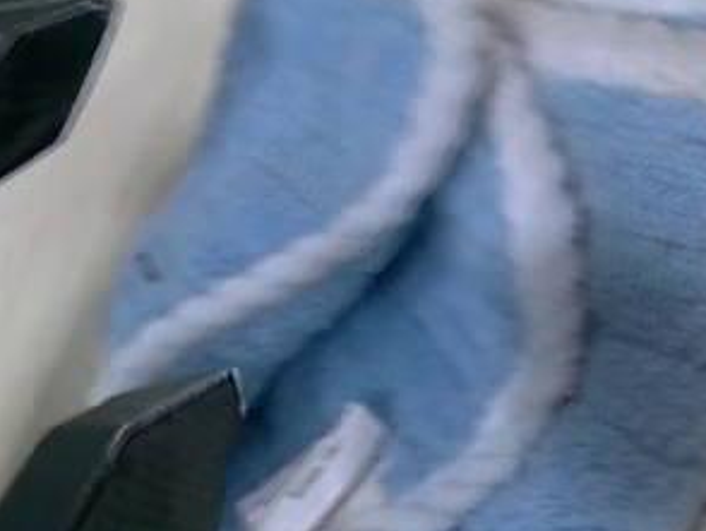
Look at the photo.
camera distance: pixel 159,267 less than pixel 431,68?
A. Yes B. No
B
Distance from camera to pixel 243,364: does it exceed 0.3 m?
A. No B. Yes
A
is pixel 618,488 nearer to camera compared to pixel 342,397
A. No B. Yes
B
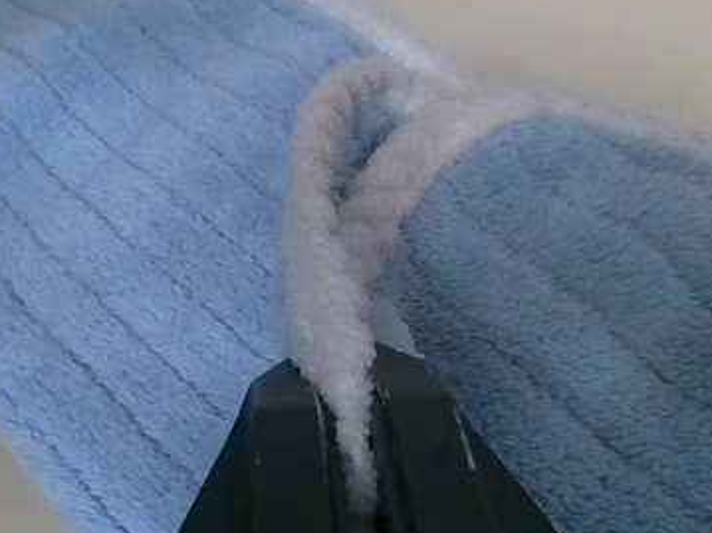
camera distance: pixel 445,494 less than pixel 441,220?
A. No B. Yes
B
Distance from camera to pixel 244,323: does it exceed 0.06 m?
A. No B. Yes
B
